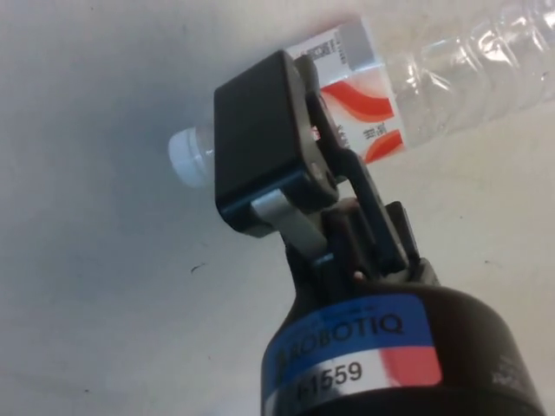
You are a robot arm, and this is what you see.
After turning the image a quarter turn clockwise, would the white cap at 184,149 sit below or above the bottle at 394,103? above
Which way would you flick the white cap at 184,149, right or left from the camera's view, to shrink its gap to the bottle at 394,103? right
